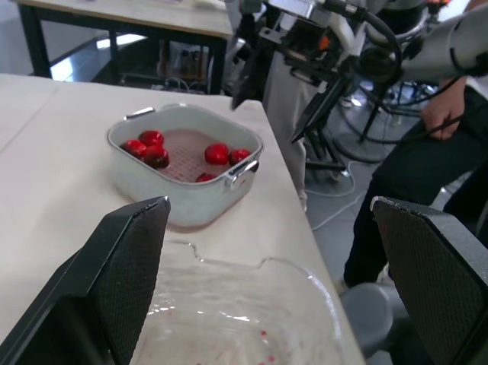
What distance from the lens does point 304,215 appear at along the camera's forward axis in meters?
0.389

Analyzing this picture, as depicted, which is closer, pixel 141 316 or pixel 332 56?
pixel 141 316

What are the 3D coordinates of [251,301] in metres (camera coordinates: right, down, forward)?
(0.006, 0.110, 0.277)

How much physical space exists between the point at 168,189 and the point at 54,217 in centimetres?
13.2

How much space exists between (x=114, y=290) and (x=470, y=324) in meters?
0.074

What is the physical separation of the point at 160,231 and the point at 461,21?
366 millimetres

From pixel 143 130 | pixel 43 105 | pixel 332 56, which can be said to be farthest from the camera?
pixel 43 105

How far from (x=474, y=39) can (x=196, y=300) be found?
14.40 inches

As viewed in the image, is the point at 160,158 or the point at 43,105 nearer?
the point at 160,158

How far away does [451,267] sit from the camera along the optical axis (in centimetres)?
6.4

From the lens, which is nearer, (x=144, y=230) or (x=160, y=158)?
(x=144, y=230)

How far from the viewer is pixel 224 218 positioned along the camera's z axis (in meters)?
0.357

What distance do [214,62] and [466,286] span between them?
3.979 ft

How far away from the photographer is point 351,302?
451mm

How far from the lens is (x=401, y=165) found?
825mm

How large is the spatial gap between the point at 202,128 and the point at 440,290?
0.387 meters

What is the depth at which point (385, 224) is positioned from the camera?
0.304 feet

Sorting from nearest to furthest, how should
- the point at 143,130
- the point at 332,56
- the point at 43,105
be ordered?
the point at 332,56 < the point at 143,130 < the point at 43,105

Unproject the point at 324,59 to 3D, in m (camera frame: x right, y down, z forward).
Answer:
(0.081, -0.124, 0.301)

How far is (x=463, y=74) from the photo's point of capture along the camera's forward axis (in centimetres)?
31.6

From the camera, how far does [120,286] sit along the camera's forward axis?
0.212 feet

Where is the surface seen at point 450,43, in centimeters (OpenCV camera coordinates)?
(21.4, -14.5, 30.7)

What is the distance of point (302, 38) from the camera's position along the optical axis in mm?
290
